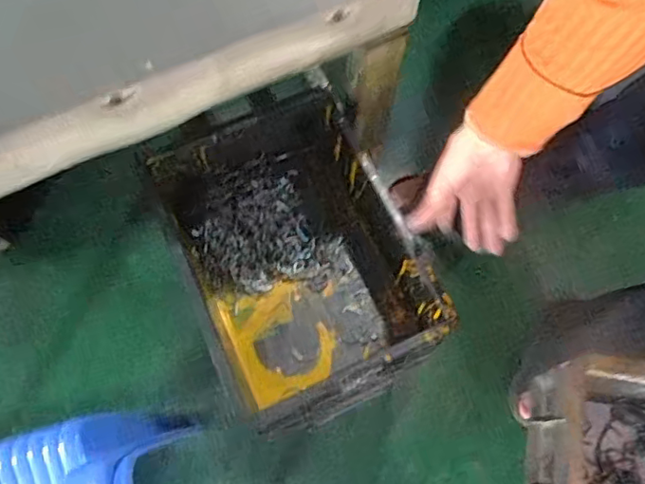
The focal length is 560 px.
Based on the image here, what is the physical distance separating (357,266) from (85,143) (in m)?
0.35

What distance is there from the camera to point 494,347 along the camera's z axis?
40.57 inches

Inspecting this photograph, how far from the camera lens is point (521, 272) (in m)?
1.06

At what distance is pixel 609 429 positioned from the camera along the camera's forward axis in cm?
46.0

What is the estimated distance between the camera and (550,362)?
100.6 cm

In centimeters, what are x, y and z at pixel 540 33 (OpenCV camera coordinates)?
(15.7, -15.0, 40.0)

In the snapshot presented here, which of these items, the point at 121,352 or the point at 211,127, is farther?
the point at 121,352

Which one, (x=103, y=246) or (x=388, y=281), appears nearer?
(x=388, y=281)

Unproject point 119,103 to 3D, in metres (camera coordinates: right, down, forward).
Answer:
(-0.173, -0.117, 0.481)

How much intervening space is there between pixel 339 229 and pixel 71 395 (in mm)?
603

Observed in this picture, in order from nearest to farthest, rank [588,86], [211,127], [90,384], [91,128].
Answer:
[588,86] → [91,128] → [211,127] → [90,384]

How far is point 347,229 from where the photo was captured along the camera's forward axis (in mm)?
725

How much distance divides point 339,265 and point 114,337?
52.6 centimetres

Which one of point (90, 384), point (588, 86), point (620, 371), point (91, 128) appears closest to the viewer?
point (620, 371)

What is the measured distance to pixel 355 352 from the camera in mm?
675

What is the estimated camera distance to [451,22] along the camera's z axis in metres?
1.31

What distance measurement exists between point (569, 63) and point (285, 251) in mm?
417

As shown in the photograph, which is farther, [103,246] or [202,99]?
[103,246]

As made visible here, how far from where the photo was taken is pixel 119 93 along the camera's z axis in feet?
1.56

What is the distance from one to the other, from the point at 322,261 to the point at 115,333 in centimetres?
50.8

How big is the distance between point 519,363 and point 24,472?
2.599 feet

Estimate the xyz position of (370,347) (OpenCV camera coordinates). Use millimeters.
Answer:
(58, 128, 676)

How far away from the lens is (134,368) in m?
1.03
